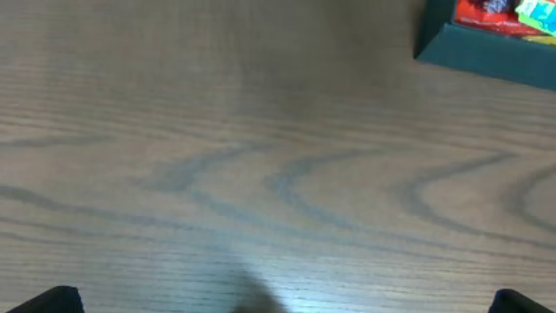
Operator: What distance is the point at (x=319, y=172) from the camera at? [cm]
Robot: 38.8 cm
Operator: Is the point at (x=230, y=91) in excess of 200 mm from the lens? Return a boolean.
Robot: True
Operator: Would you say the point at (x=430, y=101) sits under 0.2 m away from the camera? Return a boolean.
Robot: False
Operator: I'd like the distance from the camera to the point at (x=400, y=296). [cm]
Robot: 37.4 cm
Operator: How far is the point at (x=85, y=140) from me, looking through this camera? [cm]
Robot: 39.4 cm
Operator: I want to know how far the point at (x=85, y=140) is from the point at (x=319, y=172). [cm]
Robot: 21.2 cm
